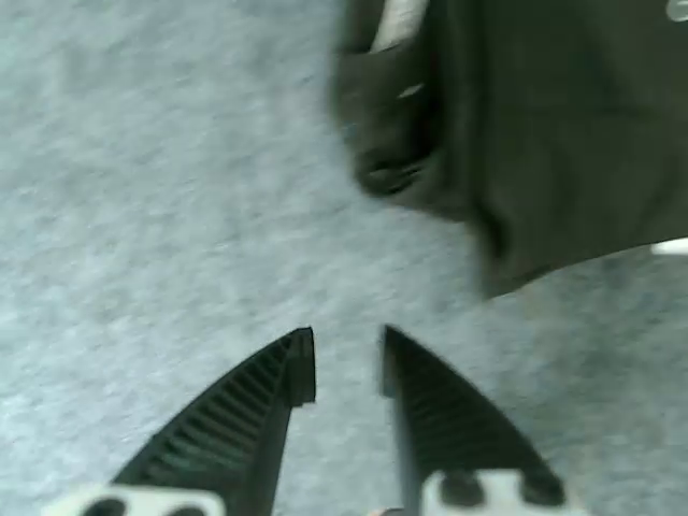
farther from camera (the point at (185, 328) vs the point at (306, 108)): the point at (185, 328)
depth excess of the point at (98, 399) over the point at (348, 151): 37mm
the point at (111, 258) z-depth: 210mm
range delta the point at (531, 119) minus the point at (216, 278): -39mm
